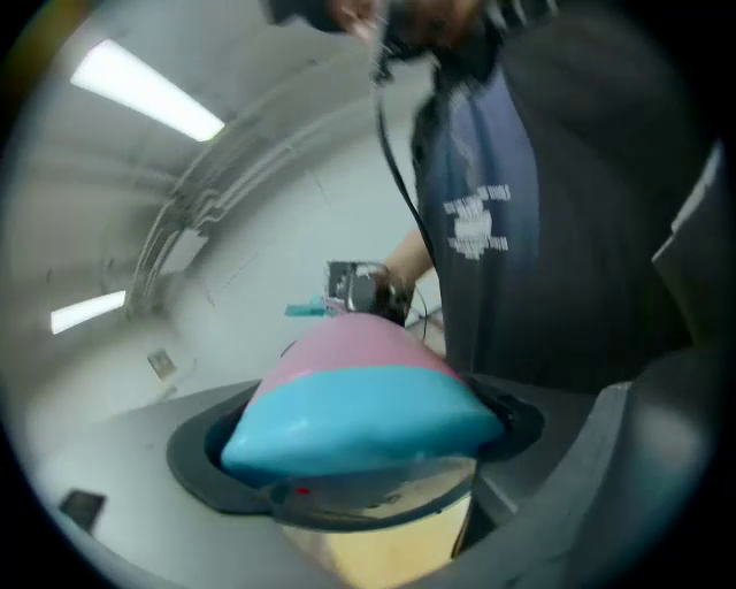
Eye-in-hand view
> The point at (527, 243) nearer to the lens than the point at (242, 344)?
Yes
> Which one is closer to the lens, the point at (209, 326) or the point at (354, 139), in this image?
The point at (354, 139) is the nearer one.
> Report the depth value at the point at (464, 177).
It's roughly 0.14 metres from the lens.
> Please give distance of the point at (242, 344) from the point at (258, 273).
Approximately 1.62 metres.
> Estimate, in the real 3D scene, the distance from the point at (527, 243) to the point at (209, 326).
Straight line: 4.76 metres.
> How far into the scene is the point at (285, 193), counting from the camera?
Close to 2.52 metres.
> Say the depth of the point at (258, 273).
Roughly 2.79 metres.
